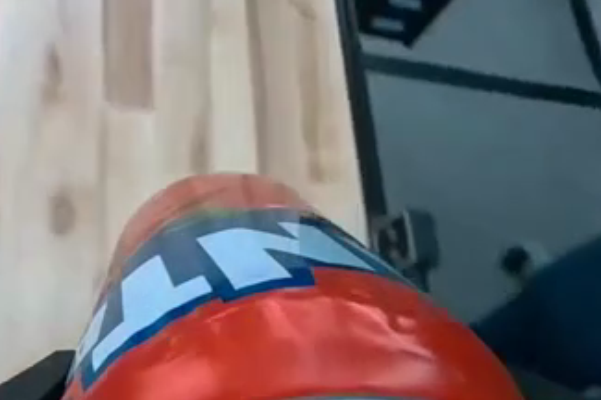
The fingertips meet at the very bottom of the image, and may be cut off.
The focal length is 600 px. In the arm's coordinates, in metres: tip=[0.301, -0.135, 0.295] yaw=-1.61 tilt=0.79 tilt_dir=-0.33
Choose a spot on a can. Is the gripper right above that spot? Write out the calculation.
Can: at (265, 345)
Spot straight below the gripper: (270, 380)
Error right in the picture ≈ -0.019 m
Error up in the picture ≈ -0.009 m, ignoring height (the point only appears above the landing spot because of the viewpoint)
Picture right, in the arm's axes = (cos(yaw), sin(yaw)) = (cos(-1.61), sin(-1.61)) = (-0.039, -0.999)
Picture up, in the arm's axes = (-sin(yaw), cos(yaw)) = (0.999, -0.039)
Move = error right · picture right + error up · picture up = -0.019 · (-0.039, -0.999) + (-0.009) · (0.999, -0.039) = (-0.008, 0.019) m
Goal = tip + move = (0.301, -0.135) + (-0.008, 0.019) = (0.293, -0.116) m
Distance to move = √((-0.008)² + 0.019²) = 0.021 m
Lined up (within 0.02 m)? 0.021 ≥ 0.02, so no
